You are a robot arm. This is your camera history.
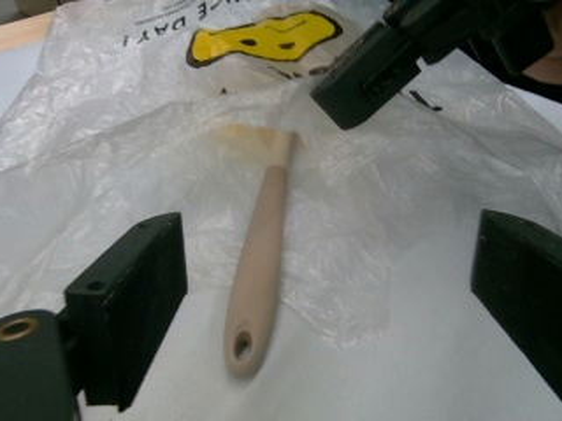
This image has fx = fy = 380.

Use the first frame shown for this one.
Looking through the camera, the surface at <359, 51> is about 14 cm away.
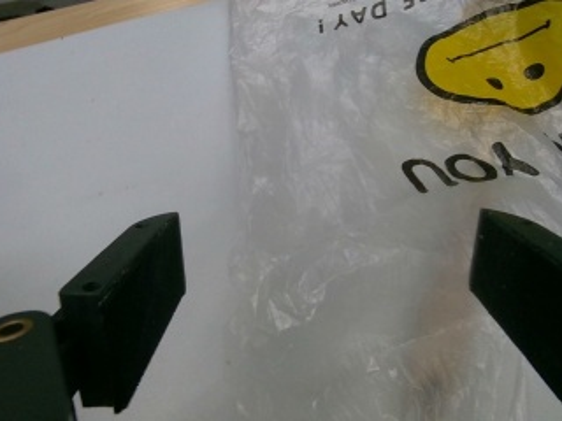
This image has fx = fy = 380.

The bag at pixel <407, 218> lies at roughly 21 cm from the camera.
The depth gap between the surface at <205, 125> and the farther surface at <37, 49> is 5 cm.
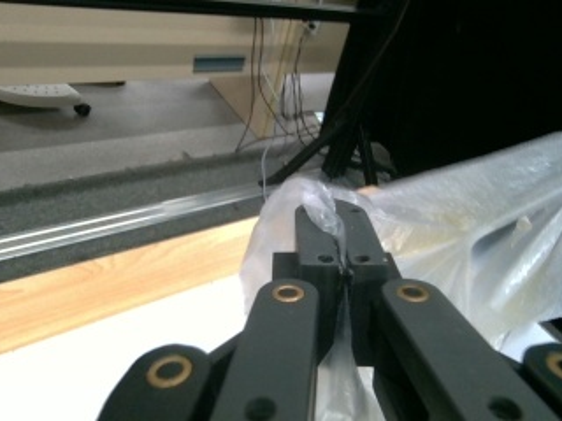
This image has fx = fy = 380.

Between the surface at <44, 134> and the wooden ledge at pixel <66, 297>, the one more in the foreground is the wooden ledge at pixel <66, 297>.
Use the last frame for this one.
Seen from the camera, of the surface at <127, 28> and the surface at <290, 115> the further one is the surface at <290, 115>.
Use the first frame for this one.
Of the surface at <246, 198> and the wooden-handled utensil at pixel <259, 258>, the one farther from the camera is the surface at <246, 198>.
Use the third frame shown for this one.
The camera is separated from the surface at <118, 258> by 48 cm.
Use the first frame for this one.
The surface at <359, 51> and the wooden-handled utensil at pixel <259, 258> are 11 cm apart.
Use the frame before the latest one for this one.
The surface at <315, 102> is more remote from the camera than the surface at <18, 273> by 8 cm.
